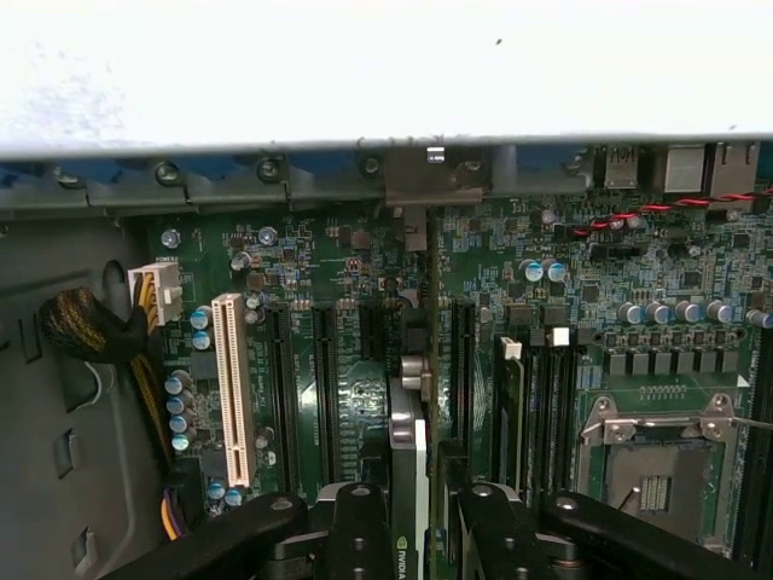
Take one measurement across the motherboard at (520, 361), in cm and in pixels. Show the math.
Physical span ≈ 27.1 cm
Endpoints: (166, 388), (758, 343)
Span in pixels = √((758 - 166)² + (388 - 343)²) = 594 px
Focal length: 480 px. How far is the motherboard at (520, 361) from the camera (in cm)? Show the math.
Depth = focal length · physical span / span in pixels = 480 · 27.1 / 594 = 21.9 cm
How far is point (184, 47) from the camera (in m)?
0.052
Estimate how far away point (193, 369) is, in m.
0.211
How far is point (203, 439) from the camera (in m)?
0.219
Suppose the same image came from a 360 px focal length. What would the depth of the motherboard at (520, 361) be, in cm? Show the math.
Depth = focal length · physical span / span in pixels = 360 · 27.1 / 594 = 16.4 cm
